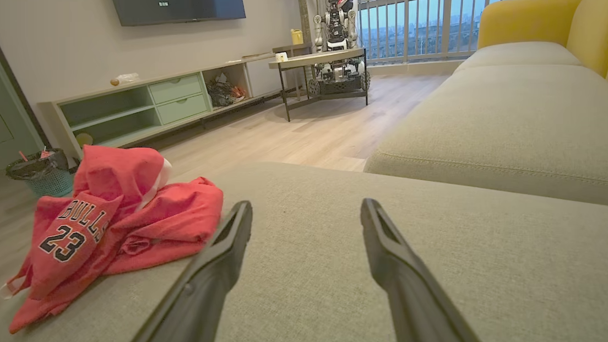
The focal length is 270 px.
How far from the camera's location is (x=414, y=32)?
112.20 inches

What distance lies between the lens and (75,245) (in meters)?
0.274

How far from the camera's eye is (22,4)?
1299 mm

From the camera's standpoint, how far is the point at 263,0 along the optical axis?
8.180 ft

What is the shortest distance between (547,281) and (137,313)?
350 millimetres

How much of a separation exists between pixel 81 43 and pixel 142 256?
1.893m

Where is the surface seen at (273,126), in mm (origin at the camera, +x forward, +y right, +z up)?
(2005, -219, 325)

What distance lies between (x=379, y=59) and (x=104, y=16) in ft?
8.825

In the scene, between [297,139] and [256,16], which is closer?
[297,139]

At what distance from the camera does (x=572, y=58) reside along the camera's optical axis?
1160 mm

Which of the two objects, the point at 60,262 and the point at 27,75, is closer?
the point at 60,262

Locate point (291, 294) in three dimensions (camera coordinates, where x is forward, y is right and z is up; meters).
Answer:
(0.240, -0.010, -0.107)

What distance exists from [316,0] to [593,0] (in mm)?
2416

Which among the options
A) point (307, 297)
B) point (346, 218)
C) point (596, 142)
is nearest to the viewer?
point (307, 297)

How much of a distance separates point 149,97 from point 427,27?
2.696 meters

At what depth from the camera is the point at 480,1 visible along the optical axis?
7.900 feet

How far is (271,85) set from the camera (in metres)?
2.474

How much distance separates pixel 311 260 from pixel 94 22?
2072 millimetres

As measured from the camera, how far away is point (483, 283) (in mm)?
219

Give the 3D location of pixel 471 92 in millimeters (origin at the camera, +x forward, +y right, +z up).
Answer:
(833, 518, 242)

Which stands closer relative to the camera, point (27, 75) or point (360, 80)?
point (27, 75)

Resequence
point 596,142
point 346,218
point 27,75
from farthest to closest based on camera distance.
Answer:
point 27,75
point 596,142
point 346,218

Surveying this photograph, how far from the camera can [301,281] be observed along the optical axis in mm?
251
